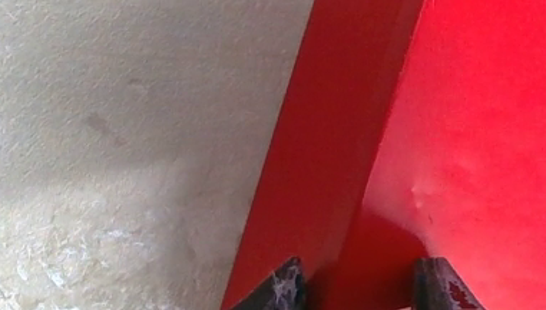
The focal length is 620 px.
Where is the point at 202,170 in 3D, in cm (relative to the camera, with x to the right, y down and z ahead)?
(-2.0, 0.5, 19.1)

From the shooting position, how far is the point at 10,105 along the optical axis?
17.3 centimetres

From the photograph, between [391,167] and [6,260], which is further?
[6,260]

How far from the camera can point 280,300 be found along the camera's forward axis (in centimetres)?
11.6

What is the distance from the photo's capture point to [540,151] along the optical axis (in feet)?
0.48

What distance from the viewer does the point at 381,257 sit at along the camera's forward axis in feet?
0.46

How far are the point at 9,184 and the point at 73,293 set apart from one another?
36mm

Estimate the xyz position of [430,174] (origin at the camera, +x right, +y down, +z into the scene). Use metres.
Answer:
(0.037, 0.004, 0.140)

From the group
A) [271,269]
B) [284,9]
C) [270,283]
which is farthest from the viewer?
[284,9]

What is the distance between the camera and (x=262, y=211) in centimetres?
18.7

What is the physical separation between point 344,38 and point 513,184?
5.8 cm

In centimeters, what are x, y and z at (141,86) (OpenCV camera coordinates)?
(-3.5, -1.9, 18.0)

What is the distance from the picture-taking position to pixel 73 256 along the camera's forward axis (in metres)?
0.19

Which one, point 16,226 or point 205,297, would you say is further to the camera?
point 205,297

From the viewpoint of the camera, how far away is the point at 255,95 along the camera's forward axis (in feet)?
0.62

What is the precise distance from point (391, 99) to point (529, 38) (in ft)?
0.13

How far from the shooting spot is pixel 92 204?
18.4cm

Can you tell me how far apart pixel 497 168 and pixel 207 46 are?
3.51 inches

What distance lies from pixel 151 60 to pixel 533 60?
103 millimetres

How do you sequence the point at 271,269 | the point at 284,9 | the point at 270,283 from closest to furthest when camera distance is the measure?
the point at 270,283 < the point at 271,269 < the point at 284,9

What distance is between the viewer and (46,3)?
169mm

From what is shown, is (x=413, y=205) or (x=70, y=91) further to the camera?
(x=70, y=91)
